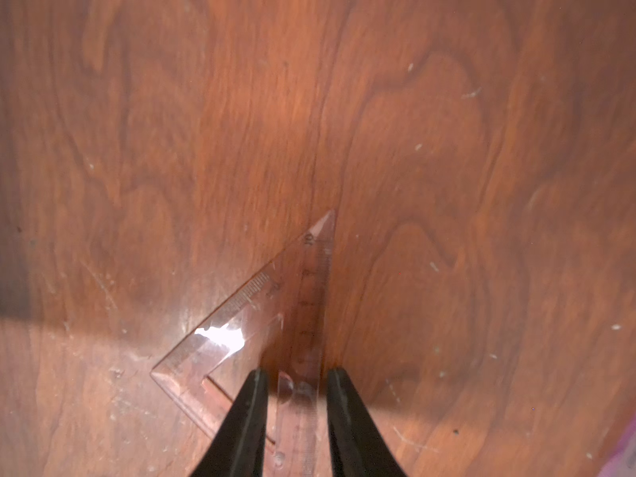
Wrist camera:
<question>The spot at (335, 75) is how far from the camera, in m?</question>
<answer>0.077</answer>
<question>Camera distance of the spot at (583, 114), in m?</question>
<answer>0.080</answer>
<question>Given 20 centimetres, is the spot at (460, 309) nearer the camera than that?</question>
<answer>yep</answer>
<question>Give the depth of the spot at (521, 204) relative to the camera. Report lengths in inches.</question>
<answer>3.3</answer>
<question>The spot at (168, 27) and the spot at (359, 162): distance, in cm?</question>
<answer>6.6</answer>
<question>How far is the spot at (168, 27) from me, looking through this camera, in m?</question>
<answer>0.073</answer>
